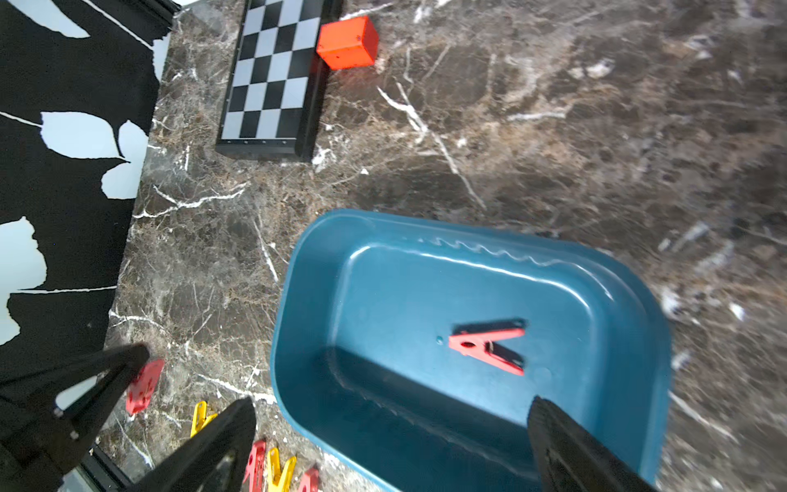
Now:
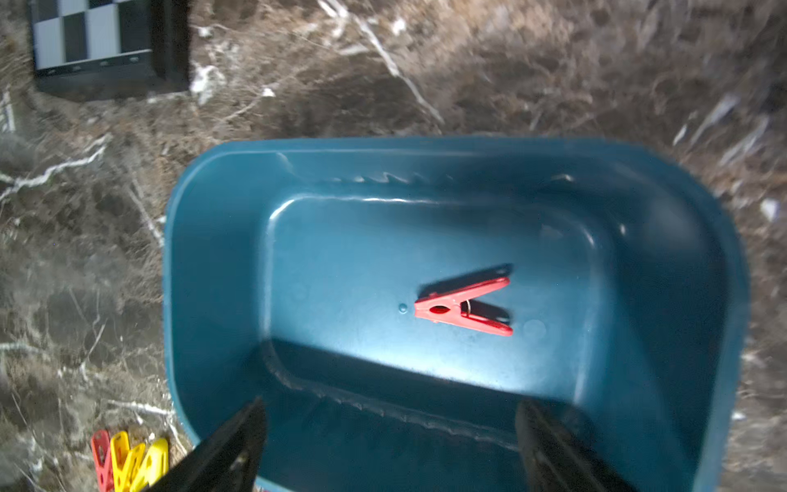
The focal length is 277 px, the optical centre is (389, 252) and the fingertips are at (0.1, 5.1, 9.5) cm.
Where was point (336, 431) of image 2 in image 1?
[374, 428]
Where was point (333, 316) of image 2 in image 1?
[384, 337]
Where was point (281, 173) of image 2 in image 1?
[367, 230]
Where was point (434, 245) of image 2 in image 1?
[469, 296]
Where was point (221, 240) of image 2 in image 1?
[319, 268]
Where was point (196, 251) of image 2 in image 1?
[304, 274]
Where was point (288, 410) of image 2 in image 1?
[340, 404]
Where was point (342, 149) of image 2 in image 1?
[412, 224]
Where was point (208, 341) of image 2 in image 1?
[296, 340]
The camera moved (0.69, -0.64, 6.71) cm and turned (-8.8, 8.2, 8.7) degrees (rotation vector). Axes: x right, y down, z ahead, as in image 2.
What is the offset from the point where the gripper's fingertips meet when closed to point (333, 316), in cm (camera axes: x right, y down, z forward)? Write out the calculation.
Same point in image 1: (384, 337)
Lens distortion: small
Corrected for the turn = (384, 337) rotated by (8.8, -8.2, -8.7) degrees = (354, 296)
Shift in x = 354 - 333 = 21 px
Pixels from centre = 354 - 389 = -35 px
Depth = (focal length · move right - pixels from centre · move ahead) / shift = (277 · 0.69 - (-35) · 6.71) / 21 = (191.13 - (-234.85)) / 21 = 425.98 / 21 = 20.3 cm
Right of the camera ≈ -4.1 cm
Down from the camera ≈ 4.4 cm
Offset = (right, down, depth) - fingertips = (-4.1, 4.4, 20.3) - (0.1, 5.1, 9.5) = (-4.2, -0.7, 10.8) cm
Between the fingers? no
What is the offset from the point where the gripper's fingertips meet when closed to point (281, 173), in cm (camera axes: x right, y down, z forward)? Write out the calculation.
Same point in image 1: (367, 230)
Lens distortion: small
Corrected for the turn = (367, 230) rotated by (8.8, -8.2, -8.7) degrees = (319, 192)
Shift in x = 319 - 281 = 38 px
Pixels from centre = 319 - 389 = -70 px
Depth = (focal length · move right - pixels from centre · move ahead) / shift = (277 · 0.69 - (-70) · 6.71) / 38 = (191.13 - (-469.7)) / 38 = 660.83 / 38 = 17.4 cm
Right of the camera ≈ -6.8 cm
Down from the camera ≈ -4.7 cm
Offset = (right, down, depth) - fingertips = (-6.8, -4.7, 17.4) - (0.1, 5.1, 9.5) = (-6.9, -9.8, 7.9) cm
Between the fingers? no
